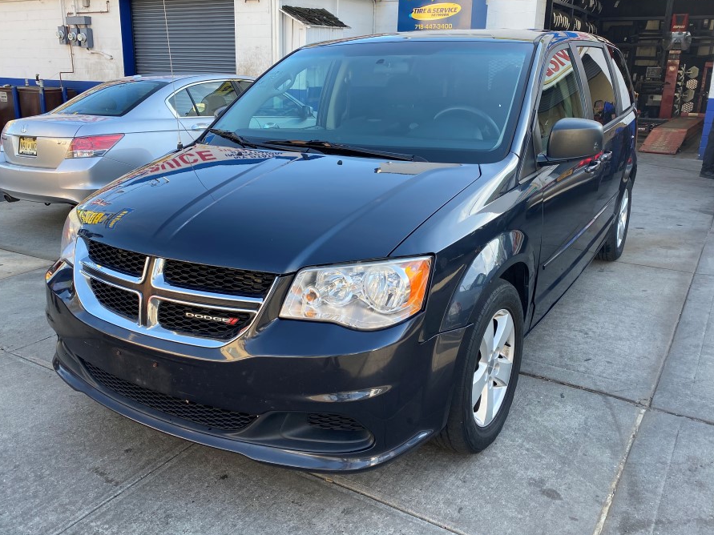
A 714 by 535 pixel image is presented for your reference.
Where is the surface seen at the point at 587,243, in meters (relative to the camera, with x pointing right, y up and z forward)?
(1.50, 0.16, 4.33)

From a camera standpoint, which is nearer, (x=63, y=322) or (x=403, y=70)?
(x=63, y=322)

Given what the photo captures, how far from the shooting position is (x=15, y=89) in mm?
12693

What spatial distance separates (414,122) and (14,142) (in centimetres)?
457

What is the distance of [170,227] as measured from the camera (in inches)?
97.3

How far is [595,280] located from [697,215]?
10.4 feet

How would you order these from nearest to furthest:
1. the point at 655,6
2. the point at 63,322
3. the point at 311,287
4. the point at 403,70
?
the point at 311,287 → the point at 63,322 → the point at 403,70 → the point at 655,6

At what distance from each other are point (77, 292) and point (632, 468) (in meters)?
2.42

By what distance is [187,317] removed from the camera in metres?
2.34

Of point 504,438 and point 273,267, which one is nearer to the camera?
point 273,267

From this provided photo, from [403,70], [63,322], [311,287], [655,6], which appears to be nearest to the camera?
[311,287]

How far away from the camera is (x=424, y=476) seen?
2.75 m

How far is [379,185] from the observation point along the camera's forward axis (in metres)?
2.67

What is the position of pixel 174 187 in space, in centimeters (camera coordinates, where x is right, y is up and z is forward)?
(-78, 34, 281)

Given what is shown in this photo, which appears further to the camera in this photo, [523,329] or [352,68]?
[352,68]

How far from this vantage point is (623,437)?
308cm

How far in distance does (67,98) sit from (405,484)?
43.4ft

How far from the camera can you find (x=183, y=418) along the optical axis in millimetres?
2445

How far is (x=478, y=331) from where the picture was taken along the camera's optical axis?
8.21 feet

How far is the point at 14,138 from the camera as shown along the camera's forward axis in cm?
620

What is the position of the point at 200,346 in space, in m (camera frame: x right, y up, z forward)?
(-0.53, -0.27, 2.27)

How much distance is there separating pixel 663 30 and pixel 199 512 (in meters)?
18.4

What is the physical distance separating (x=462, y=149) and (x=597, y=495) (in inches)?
62.0
